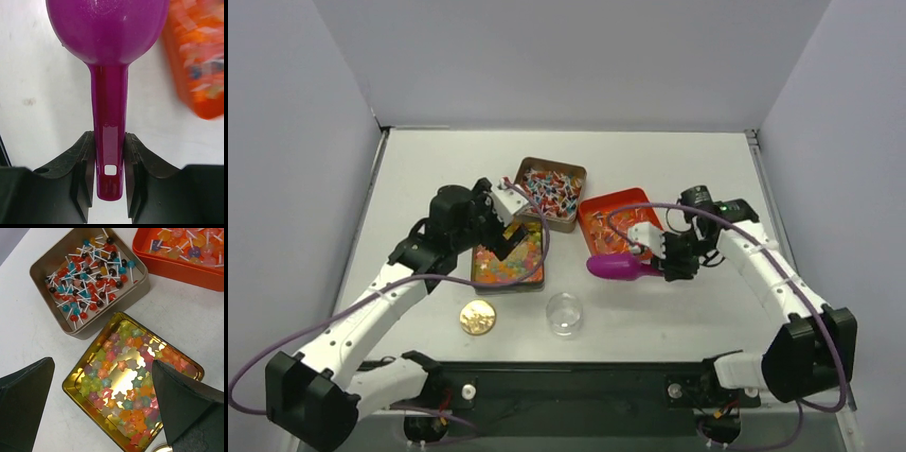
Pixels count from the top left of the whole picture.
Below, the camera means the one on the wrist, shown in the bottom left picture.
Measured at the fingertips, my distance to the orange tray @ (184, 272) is 0.246 m.
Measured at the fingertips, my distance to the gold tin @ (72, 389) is 0.212 m.
